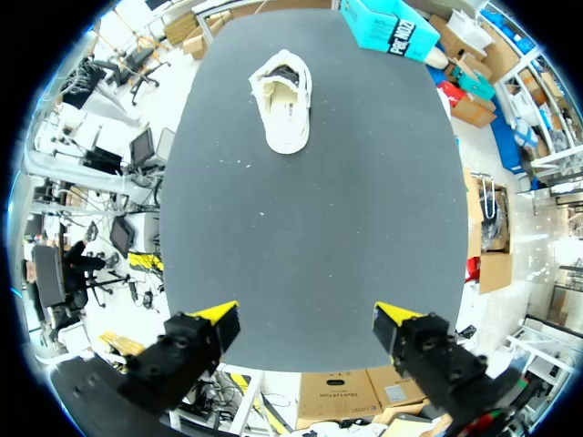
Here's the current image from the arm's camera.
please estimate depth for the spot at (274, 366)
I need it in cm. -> about 32.6 centimetres
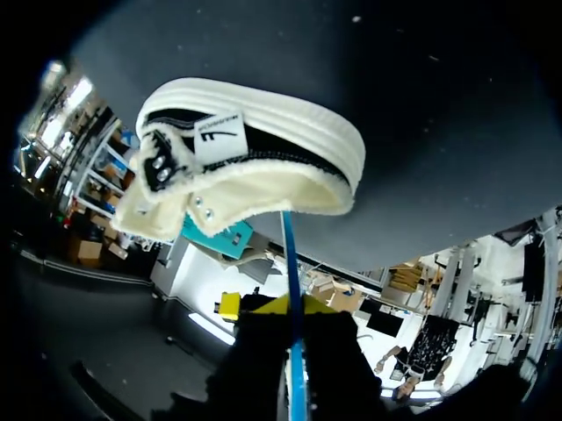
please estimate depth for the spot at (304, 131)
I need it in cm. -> about 10.1 centimetres
